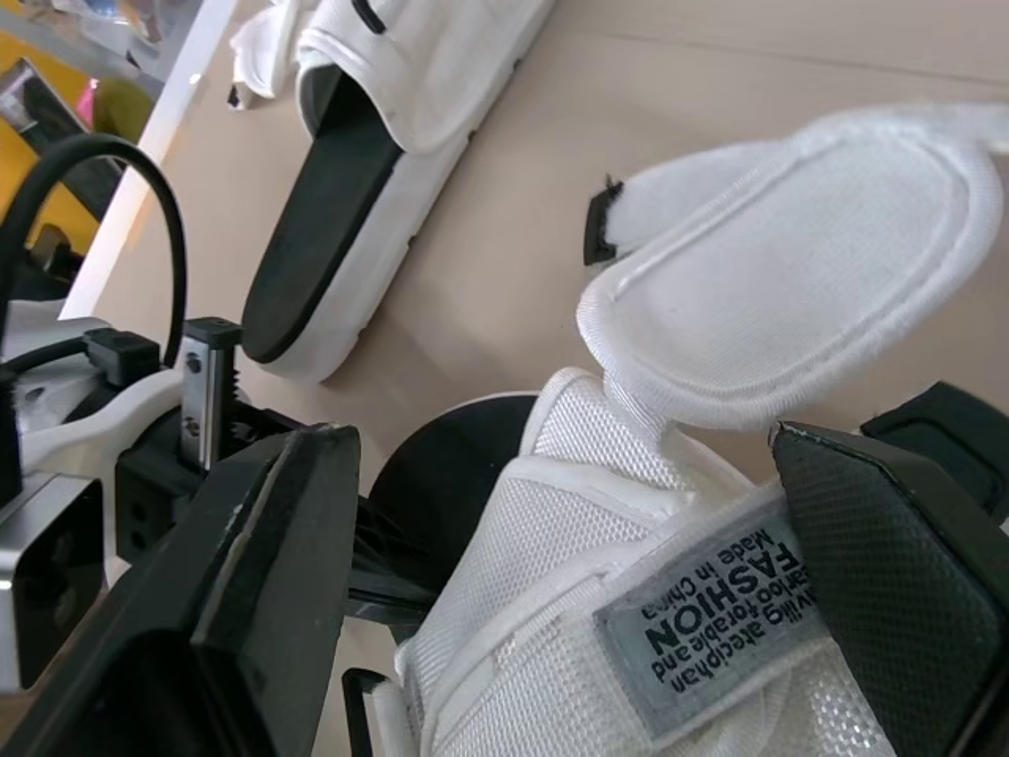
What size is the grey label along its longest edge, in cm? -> 3.0cm
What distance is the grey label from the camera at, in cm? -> 8.5cm
